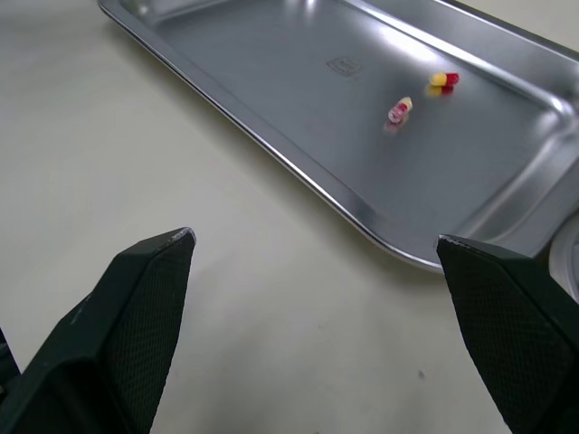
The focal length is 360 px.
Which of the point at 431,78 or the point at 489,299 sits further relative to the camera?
the point at 431,78

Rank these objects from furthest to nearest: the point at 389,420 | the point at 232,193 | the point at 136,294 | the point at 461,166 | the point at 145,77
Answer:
1. the point at 145,77
2. the point at 461,166
3. the point at 232,193
4. the point at 389,420
5. the point at 136,294

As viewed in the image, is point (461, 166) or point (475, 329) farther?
point (461, 166)

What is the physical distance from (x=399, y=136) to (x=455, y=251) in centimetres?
11.9

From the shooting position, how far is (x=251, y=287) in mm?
136

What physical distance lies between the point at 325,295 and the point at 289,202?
4.8cm

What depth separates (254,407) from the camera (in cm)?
11.1

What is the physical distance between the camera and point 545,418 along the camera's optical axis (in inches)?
2.39

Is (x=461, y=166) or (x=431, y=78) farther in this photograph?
(x=431, y=78)

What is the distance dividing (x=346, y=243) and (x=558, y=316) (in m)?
0.094

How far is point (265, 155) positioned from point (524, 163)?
141 millimetres

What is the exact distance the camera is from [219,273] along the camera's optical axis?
139mm

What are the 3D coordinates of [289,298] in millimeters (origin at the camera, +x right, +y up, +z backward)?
(0, -30, -135)

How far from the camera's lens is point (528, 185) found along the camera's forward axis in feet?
0.568

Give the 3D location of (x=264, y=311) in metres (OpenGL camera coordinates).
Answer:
(-0.009, -0.034, -0.131)

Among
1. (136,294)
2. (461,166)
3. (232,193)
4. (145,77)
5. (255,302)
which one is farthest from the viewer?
(145,77)

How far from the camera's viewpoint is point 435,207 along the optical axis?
16.6 centimetres

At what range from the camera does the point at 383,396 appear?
0.115 m

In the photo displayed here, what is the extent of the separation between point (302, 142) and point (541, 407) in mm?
150

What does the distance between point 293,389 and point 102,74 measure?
212 millimetres

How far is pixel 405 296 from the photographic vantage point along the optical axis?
137 mm

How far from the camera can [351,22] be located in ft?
0.911

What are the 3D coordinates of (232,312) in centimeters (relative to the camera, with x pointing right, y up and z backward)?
(-2.1, -3.4, -13.0)
